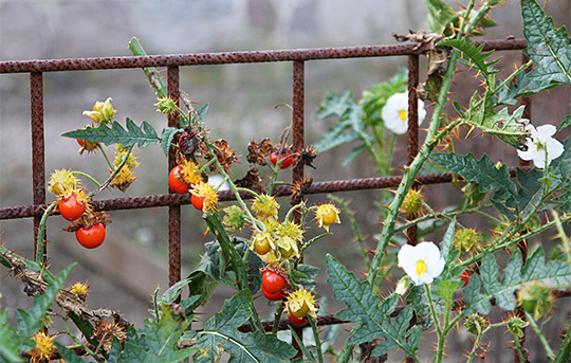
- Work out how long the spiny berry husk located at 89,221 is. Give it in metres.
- 0.032 m
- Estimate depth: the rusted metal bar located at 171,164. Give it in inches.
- 27.7 in
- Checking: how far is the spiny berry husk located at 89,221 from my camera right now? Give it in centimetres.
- 66.1 cm
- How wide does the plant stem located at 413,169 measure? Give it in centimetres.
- 0.8 cm
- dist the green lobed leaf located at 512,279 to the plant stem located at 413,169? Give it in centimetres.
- 11.8 cm
